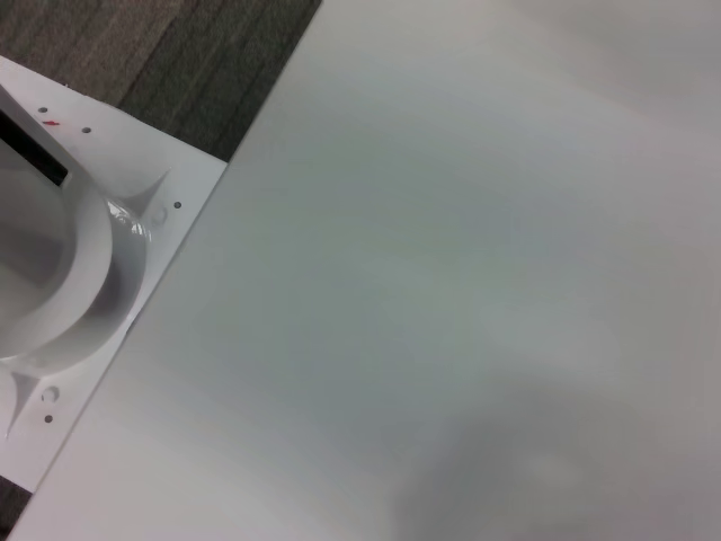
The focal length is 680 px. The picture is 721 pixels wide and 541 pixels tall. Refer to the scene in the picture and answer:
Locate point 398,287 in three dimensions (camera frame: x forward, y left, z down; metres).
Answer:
(0.214, -0.010, 0.005)

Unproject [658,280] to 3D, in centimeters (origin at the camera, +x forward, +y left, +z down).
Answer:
(21.4, -9.0, 0.2)

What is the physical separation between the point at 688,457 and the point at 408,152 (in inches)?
4.95

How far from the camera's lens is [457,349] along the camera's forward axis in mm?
209

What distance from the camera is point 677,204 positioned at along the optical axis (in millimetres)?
220

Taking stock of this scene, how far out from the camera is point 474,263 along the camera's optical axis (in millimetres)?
216

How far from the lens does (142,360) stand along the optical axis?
8.26 inches

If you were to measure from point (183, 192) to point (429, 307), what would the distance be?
1.919 feet

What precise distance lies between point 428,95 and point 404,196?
37 millimetres

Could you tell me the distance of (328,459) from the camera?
202 millimetres

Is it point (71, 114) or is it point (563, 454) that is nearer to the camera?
point (563, 454)

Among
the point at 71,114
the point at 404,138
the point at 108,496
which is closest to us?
the point at 108,496

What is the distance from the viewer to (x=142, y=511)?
0.199 m

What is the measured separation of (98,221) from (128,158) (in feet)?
0.553

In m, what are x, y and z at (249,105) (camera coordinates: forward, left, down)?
(1.084, 0.188, -0.265)

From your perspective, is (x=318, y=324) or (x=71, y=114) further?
(x=71, y=114)

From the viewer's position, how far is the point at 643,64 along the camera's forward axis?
9.15 inches

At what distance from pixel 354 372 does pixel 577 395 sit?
0.221 ft

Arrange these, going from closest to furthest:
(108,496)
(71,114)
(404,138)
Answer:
(108,496), (404,138), (71,114)

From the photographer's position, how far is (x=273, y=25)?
1.113 meters

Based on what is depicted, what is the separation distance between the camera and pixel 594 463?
20.1 cm

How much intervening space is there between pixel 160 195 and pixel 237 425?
1.920 ft

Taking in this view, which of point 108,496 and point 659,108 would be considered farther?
point 659,108
